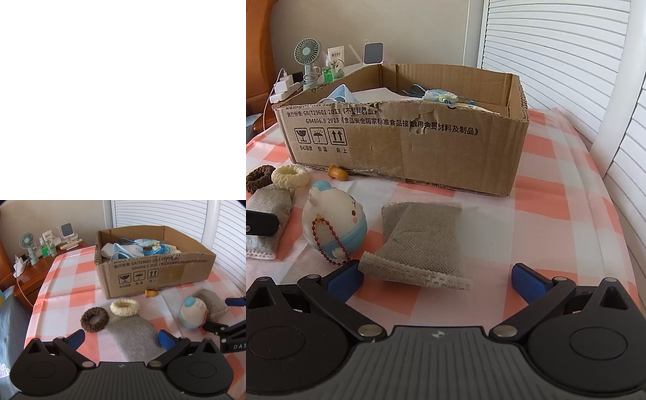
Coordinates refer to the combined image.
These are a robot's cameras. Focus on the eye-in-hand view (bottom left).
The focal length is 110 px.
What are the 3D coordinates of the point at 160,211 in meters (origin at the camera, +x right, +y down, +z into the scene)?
(0.204, -0.482, 0.432)

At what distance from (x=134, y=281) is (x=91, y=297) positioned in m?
0.091

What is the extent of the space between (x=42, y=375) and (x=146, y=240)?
0.348 meters

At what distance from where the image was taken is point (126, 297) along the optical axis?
0.702ft

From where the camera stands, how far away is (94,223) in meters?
0.756

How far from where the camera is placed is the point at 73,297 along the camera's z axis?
0.731 ft

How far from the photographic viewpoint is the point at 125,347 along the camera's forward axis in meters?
0.142

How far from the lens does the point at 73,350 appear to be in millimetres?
75

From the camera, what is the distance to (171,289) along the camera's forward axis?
219mm

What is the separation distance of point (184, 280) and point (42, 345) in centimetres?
25.2

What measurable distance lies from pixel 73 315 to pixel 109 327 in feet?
0.251

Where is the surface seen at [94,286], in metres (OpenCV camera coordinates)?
(-0.059, -0.037, 0.242)

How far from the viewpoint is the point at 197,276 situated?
0.208m

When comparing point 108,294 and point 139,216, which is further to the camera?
point 139,216

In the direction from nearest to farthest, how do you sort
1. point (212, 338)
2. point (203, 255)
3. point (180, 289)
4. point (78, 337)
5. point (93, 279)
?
point (78, 337) < point (212, 338) < point (203, 255) < point (180, 289) < point (93, 279)

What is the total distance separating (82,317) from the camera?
0.586 feet

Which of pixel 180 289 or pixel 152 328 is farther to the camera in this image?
pixel 180 289

